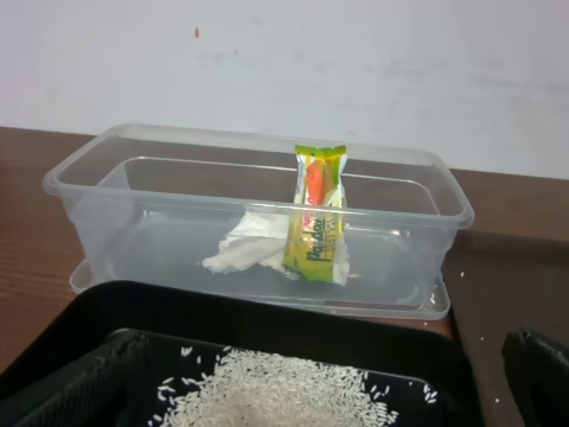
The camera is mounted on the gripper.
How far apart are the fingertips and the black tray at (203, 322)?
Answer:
About 22.0 cm.
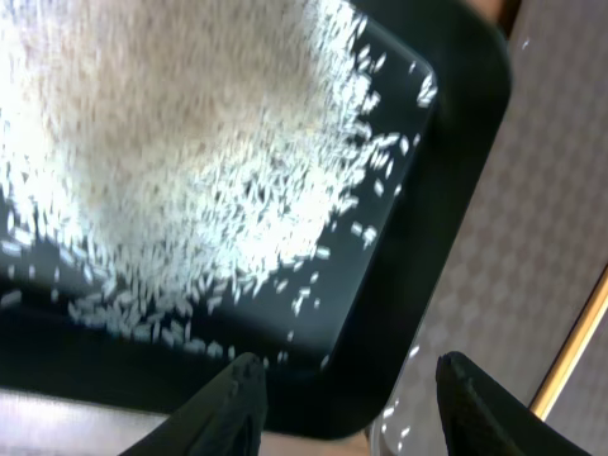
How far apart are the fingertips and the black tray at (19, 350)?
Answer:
About 11.7 cm.
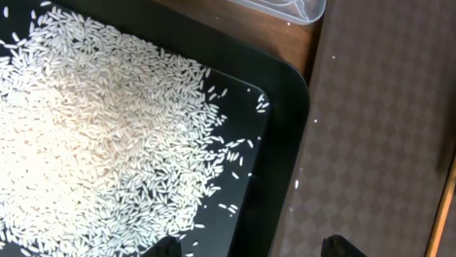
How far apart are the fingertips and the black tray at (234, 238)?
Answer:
About 14.0 cm.
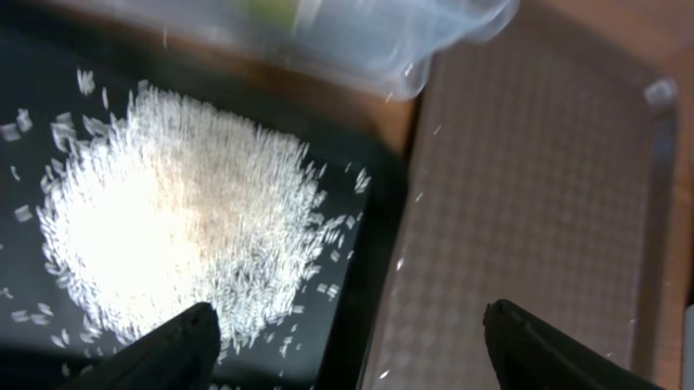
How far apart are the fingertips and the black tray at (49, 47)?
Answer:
About 22.5 cm.
